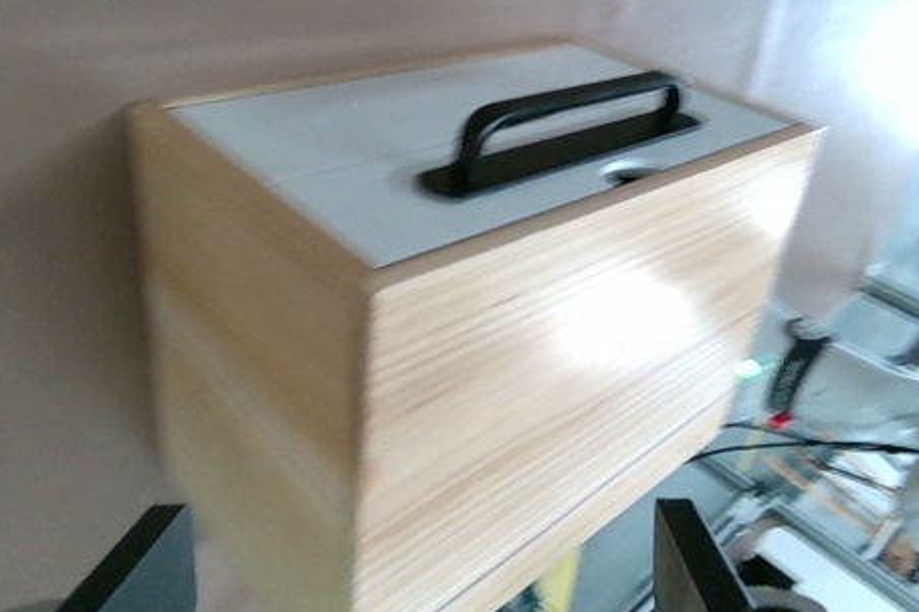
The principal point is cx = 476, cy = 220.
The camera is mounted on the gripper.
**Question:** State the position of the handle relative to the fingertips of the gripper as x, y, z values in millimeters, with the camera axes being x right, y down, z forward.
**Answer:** (11, -84, 186)

